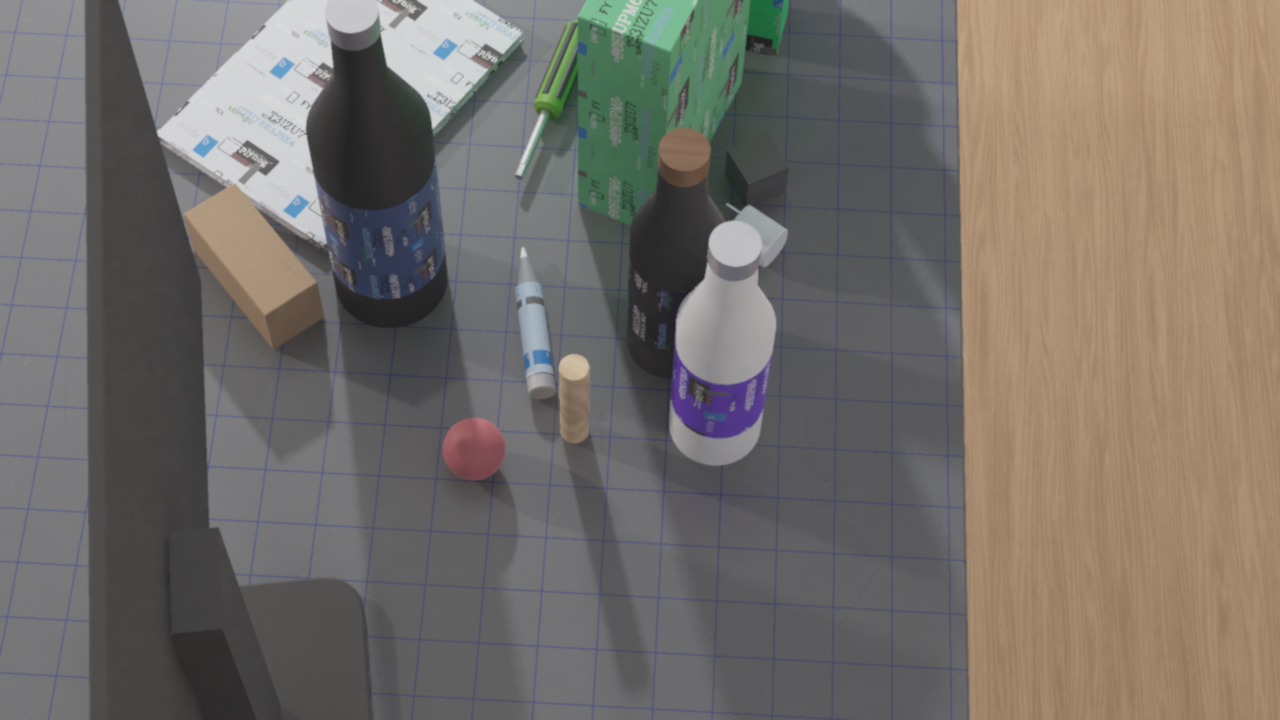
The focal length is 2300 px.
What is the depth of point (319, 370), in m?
1.521
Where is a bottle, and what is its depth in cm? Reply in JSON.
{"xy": [723, 352], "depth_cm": 136.6}
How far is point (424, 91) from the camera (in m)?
1.615
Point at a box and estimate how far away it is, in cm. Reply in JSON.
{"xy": [649, 88], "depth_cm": 142.6}
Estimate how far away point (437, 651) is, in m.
1.432
